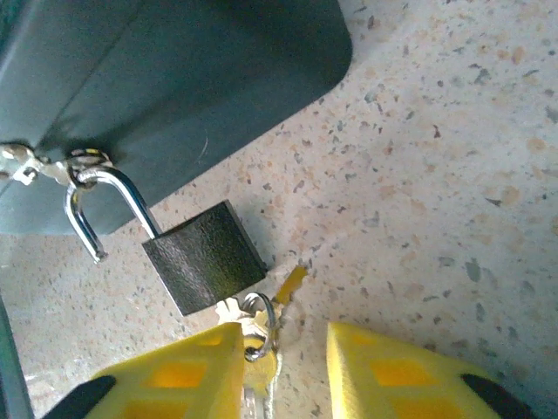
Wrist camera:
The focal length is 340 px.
I want to know how far point (538, 305) is from the small black padlock at (205, 259). I need it in centimeters. Digits only. Don't guess: give 'N/A' if it isn't shown. 8.5
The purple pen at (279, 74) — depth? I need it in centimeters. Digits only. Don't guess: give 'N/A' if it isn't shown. N/A
what depth is point (488, 80) at
I need it in centimeters. Digits only. 7.8
